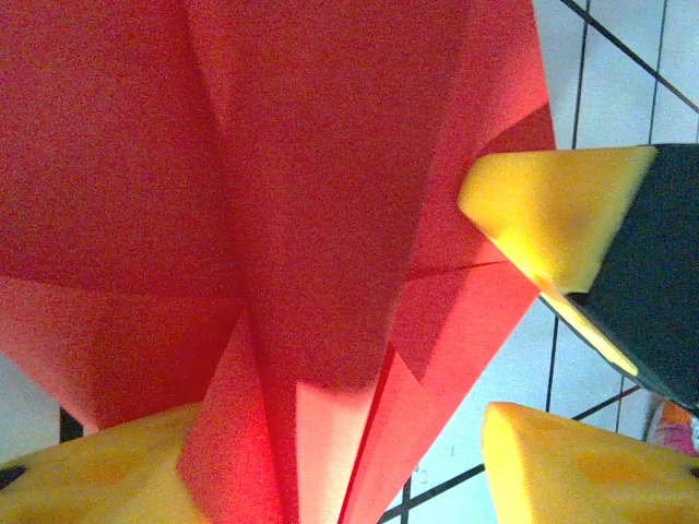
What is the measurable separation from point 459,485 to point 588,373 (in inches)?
4.59

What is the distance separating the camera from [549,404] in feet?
0.700

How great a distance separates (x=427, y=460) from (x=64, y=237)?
0.444 feet

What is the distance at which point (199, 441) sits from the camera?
0.077 metres

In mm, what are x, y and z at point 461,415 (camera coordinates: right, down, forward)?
(44, 58, 166)

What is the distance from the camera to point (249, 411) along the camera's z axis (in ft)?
0.288

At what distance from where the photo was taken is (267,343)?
88 mm

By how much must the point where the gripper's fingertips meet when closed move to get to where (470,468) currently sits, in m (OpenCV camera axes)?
(0.048, 0.049, 0.081)

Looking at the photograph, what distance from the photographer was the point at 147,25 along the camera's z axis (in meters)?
0.081

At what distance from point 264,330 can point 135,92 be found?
52 millimetres

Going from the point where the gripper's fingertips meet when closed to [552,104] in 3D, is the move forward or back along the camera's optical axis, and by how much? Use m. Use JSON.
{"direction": "forward", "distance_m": 0.092}

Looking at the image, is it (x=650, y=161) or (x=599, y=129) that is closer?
(x=650, y=161)

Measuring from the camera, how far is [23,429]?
0.080m

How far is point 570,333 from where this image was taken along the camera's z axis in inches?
8.66

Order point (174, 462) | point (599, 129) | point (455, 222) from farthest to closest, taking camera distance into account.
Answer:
point (599, 129) > point (455, 222) > point (174, 462)

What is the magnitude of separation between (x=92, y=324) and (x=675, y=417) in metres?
0.372

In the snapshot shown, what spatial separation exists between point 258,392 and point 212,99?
0.060 metres

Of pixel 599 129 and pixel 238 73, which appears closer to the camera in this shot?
pixel 238 73

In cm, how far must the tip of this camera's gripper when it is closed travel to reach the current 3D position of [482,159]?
7.3

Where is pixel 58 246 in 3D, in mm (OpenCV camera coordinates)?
(-52, -3, 76)

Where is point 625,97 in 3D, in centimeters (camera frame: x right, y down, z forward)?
(15.2, -9.1, 23.4)

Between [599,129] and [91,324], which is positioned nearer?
[91,324]

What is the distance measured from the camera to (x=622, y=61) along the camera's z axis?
0.742ft

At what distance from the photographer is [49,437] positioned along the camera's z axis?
0.270ft

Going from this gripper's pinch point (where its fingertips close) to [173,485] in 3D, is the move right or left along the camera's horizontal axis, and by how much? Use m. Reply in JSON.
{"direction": "left", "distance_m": 0.029}

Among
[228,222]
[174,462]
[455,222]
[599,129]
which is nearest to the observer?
[174,462]

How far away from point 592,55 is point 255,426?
0.224 metres
